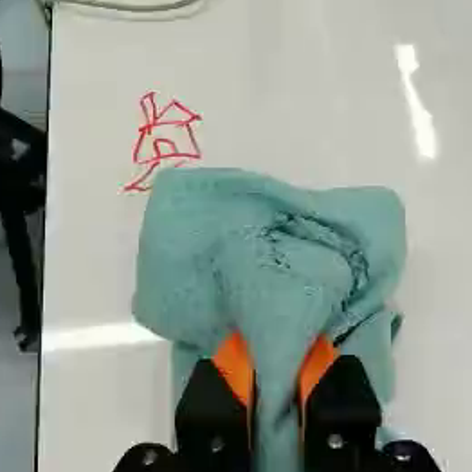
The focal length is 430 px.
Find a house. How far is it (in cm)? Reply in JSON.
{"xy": [166, 145], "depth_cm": 29.2}
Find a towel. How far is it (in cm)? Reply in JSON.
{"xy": [272, 254], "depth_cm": 16.3}
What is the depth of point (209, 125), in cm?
29.7
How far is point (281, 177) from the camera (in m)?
0.286
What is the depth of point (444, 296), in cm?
26.3
